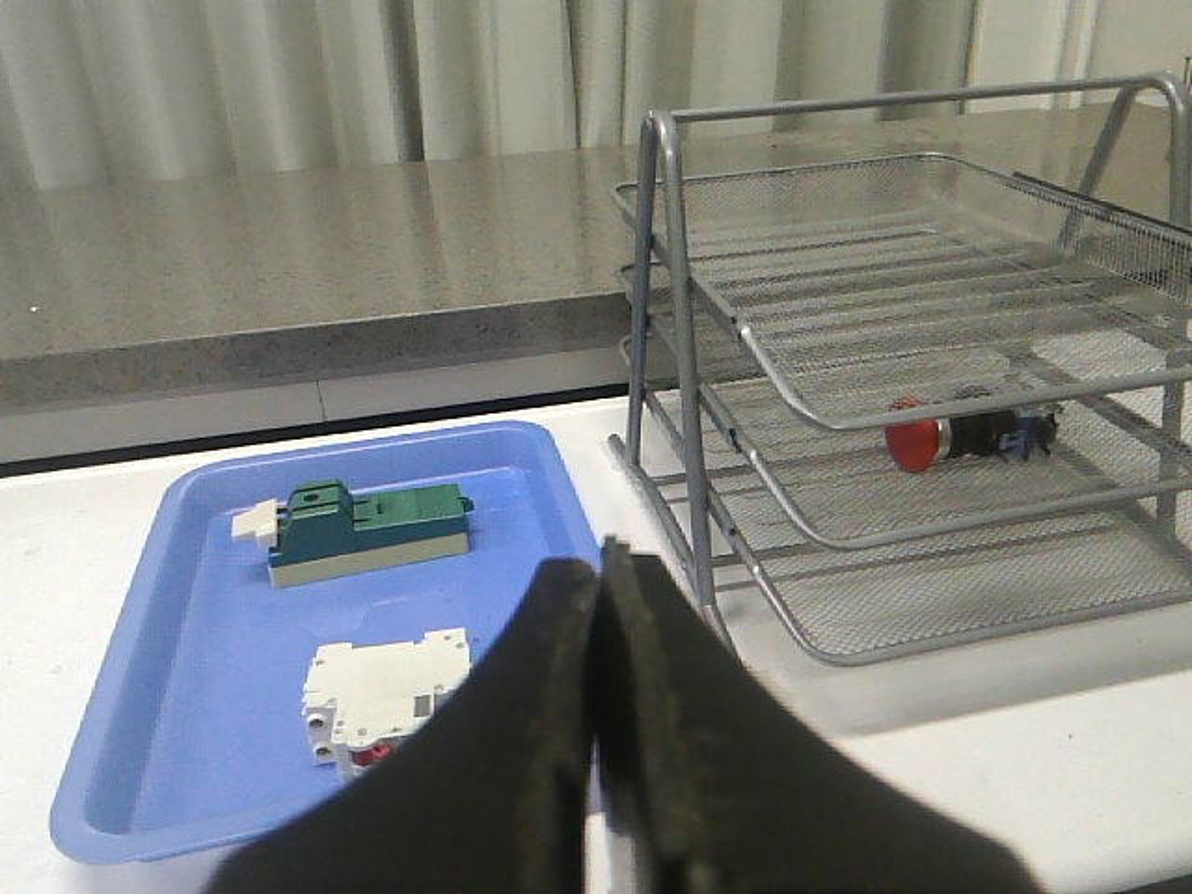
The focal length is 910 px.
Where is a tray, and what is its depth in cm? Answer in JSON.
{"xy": [192, 753], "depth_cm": 44.2}
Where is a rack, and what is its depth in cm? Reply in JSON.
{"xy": [839, 306], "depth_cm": 54.7}
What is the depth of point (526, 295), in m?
0.735
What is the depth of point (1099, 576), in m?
0.499
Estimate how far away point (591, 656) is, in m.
0.103
